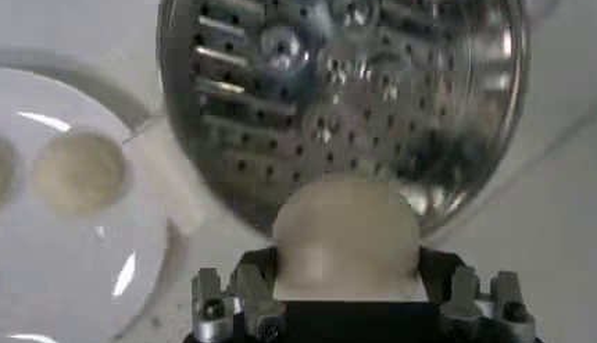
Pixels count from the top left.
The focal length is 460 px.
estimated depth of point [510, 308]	150 mm
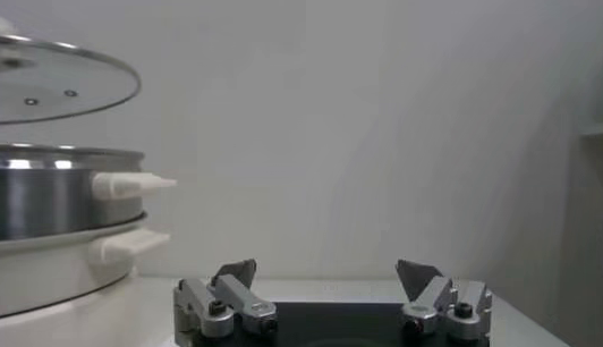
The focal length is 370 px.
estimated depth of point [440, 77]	685 mm
